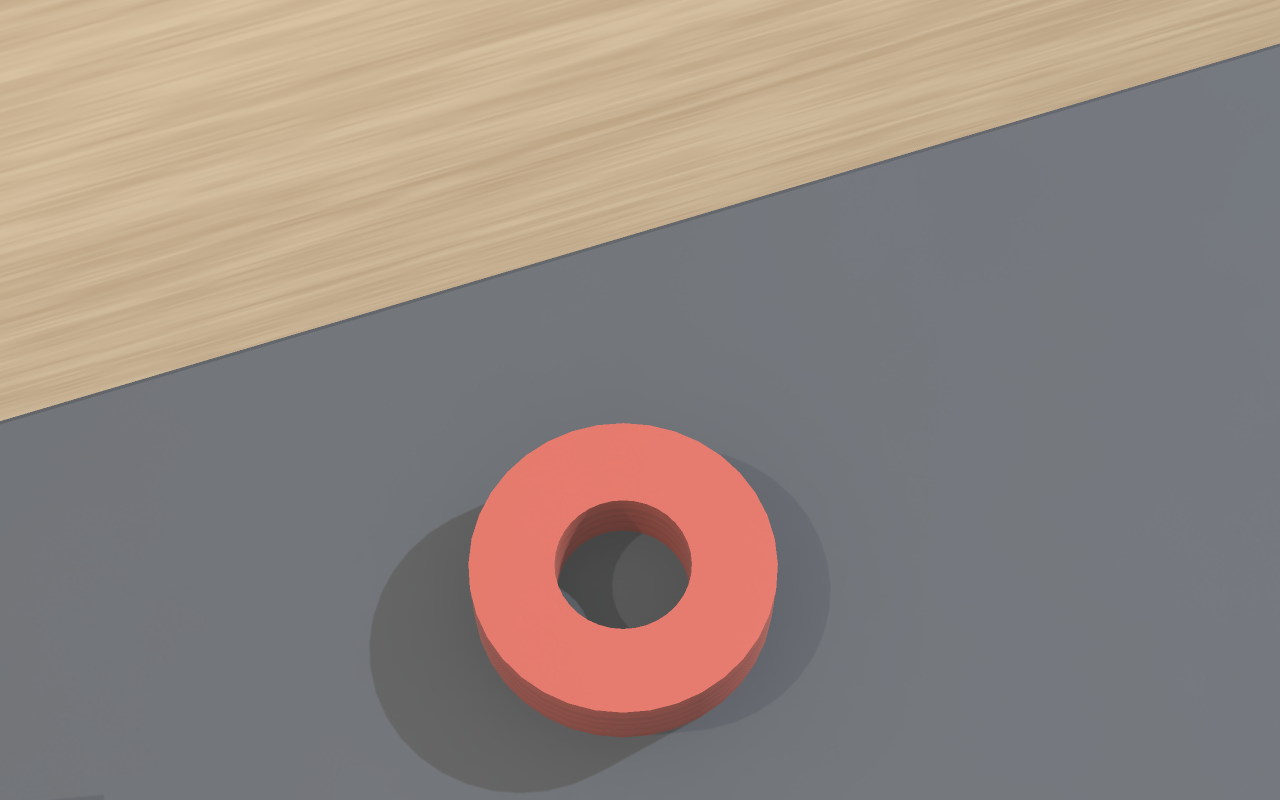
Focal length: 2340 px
Pixel x=1100, y=702 or pixel x=725, y=176: which one is farther away from the camera?

pixel x=725, y=176

Pixel x=574, y=90 or pixel x=519, y=527: which one is farther away from the camera?

pixel x=574, y=90

In the actual world, pixel x=545, y=628 is how far from pixel x=725, y=176 (inches)? A rough figure will do. Digits only.

27

What's the depth to pixel x=891, y=328 (inches)? A rough figure will do. Digits only.

23

distance camera pixel x=628, y=657
Answer in inches. A rough figure will do. Digits only.

21

how far is pixel x=519, y=527 from pixel x=891, y=328 in real life
Answer in inches. A rough figure will do. Digits only.

4

